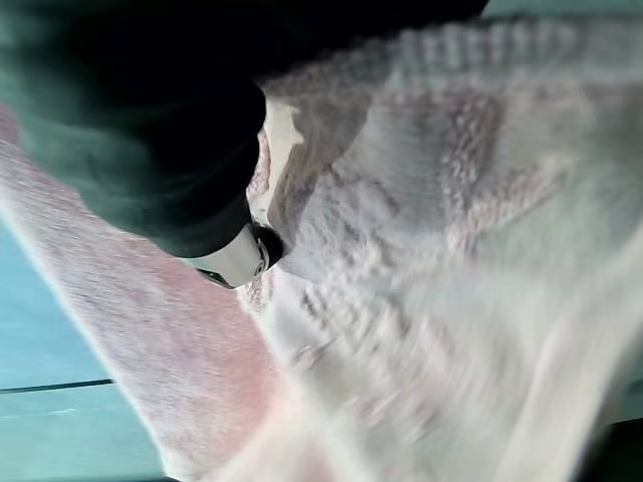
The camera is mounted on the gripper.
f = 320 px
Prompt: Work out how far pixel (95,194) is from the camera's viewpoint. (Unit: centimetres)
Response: 6.7

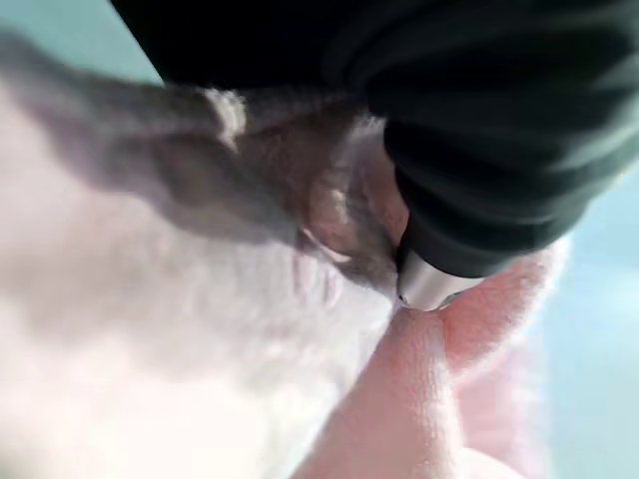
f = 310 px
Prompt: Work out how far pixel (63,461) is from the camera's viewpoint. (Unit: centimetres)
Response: 11.9

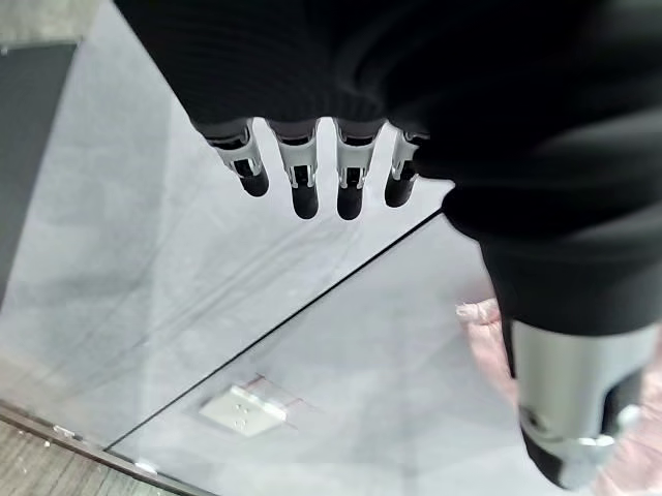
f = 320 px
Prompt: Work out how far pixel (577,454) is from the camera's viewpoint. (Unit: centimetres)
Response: 8.9

